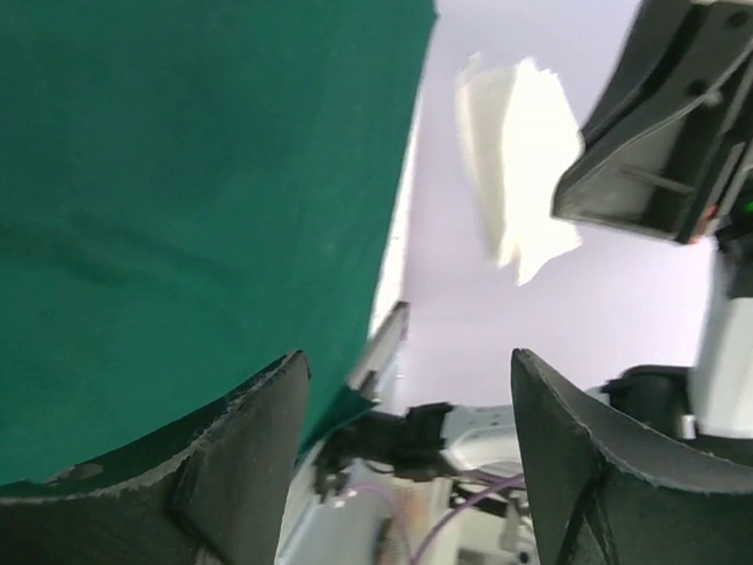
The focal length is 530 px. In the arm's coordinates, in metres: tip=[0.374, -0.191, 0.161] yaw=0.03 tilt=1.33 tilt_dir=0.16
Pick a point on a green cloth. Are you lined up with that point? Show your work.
Green cloth: at (207, 97)
Spot straight below the gripper: left of the image
Error right in the image: about 0.141 m
Error up in the image: about 0.000 m
Image right, in the arm's axes = (cos(yaw), sin(yaw)) = (cos(0.03), sin(0.03)) = (1.000, 0.030)
Image up, in the arm's axes = (-sin(yaw), cos(yaw)) = (-0.030, 1.000)
Move = error right * image right + error up * image up = 0.141 * (1.000, 0.030) + 0.000 * (-0.030, 1.000) = (0.141, 0.004) m
New position = tip + move = (0.374, -0.191) + (0.141, 0.004) = (0.515, -0.187) m
Distance to move = sqrt(0.141^2 + 0.004^2) = 0.141 m
Lined up (within 0.02 m)? 0.141 >= 0.02, so no
